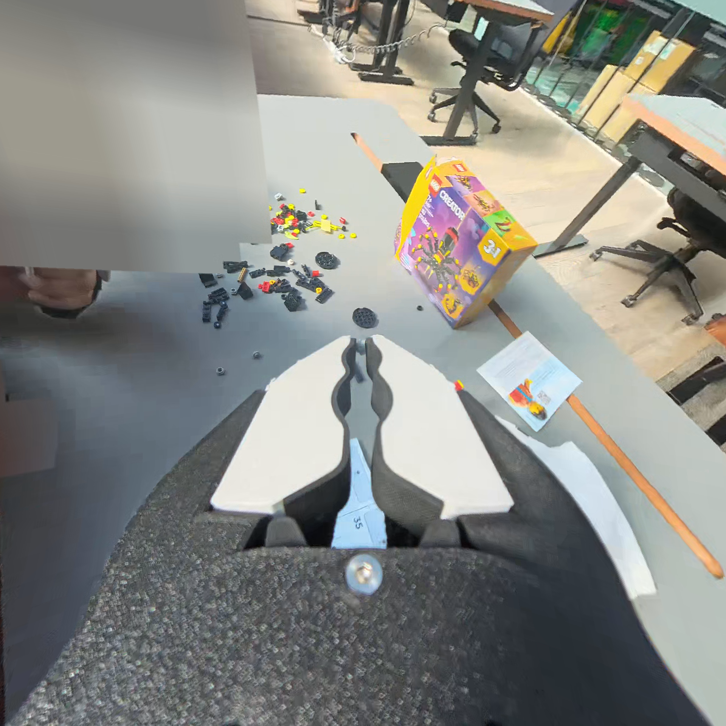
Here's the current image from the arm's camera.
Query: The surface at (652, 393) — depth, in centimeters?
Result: 45.5 centimeters or so.
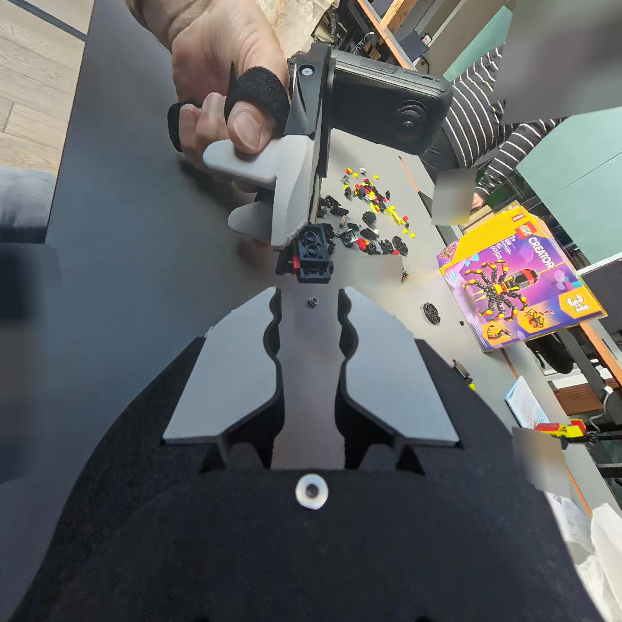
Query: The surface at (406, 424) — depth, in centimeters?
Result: 6.5 centimeters or so.
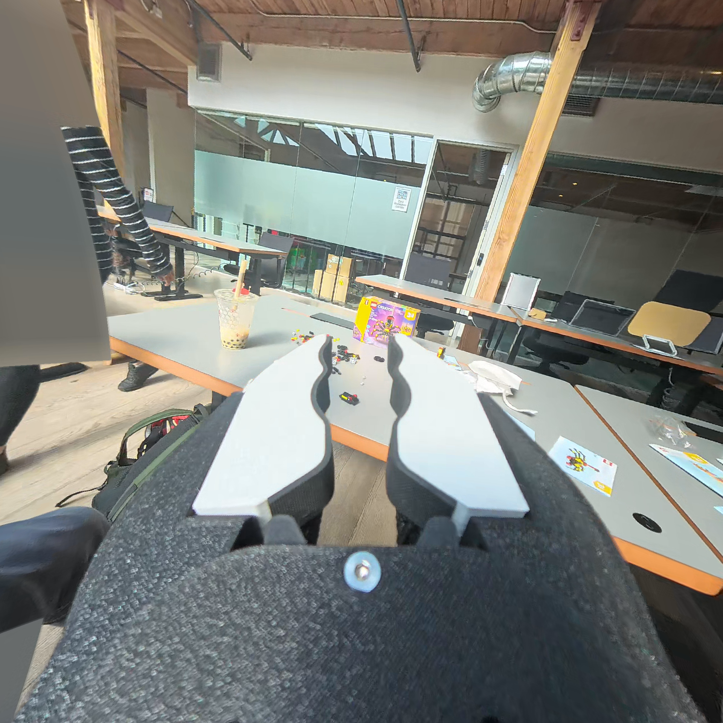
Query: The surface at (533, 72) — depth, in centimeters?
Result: 262.1 centimeters or so.
